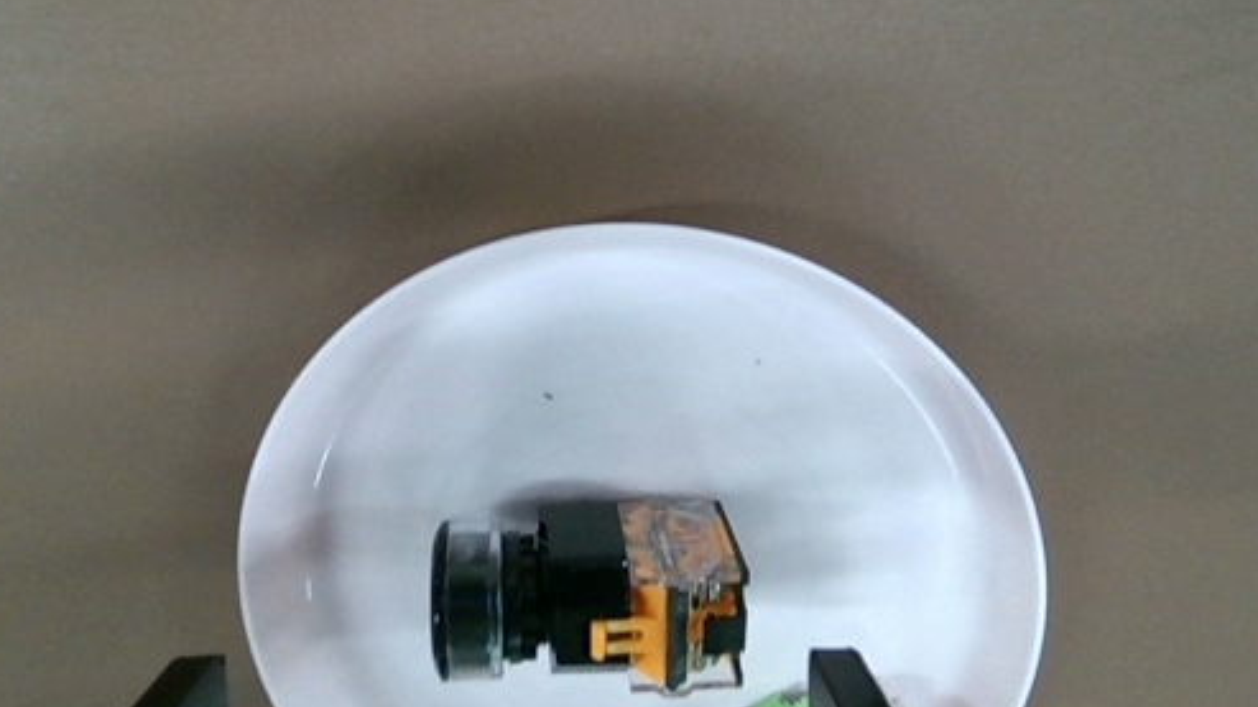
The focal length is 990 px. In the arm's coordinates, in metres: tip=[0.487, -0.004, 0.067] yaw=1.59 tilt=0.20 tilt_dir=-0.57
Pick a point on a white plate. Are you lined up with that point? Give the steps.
White plate: pixel (585, 358)
Going straight down, the gripper lands at: (569, 469)
Gap right in the picture ≈ 0.004 m
Gap up in the picture ≈ 0.029 m
Picture right, in the arm's axes = (cos(yaw), sin(yaw)) = (cos(1.59), sin(1.59)) = (-0.019, 1.000)
Picture up, in the arm's axes = (-sin(yaw), cos(yaw)) = (-1.000, -0.019)
Move = gap right * picture right + gap up * picture up = 0.004 * (-0.019, 1.000) + 0.029 * (-1.000, -0.019) = (-0.029, 0.003) m
New position = tip + move = (0.487, -0.004) + (-0.029, 0.003) = (0.458, -0.001) m
Length of the move = sqrt((-0.029)^2 + 0.003^2) = 0.029 m
Lined up (within 0.02 m)? 0.029 >= 0.02, so no
